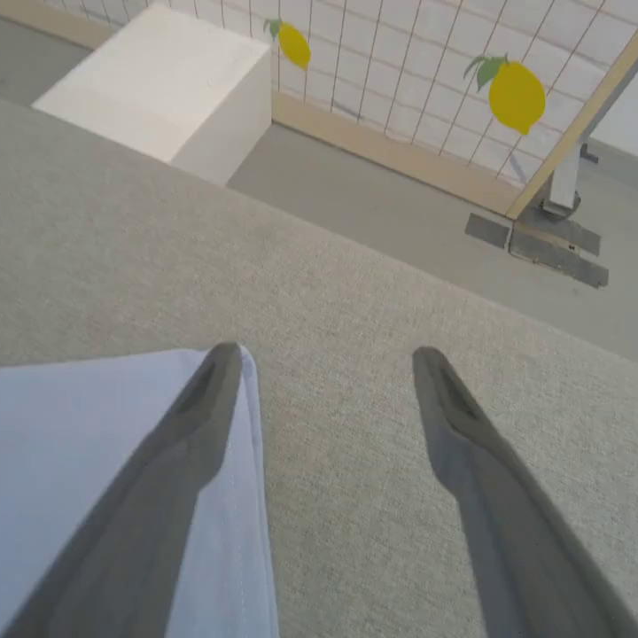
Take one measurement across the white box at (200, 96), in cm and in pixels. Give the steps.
Actual size ≈ 28.9 cm
Endpoints: (94, 52), (269, 126)
Size in the image = √((269 − 94)² + (126 − 52)²) = 190 px
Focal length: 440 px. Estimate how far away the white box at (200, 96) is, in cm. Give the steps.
Depth = focal length × actual size ÷ size in the image = 440 × 28.9 ÷ 190 = 66.9 cm
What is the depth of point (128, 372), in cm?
20.5
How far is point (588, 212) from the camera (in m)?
0.778
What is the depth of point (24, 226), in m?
0.238
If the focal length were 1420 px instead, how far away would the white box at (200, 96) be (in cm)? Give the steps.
Depth = focal length × actual size ÷ size in the image = 1420 × 28.9 ÷ 190 = 216.0 cm
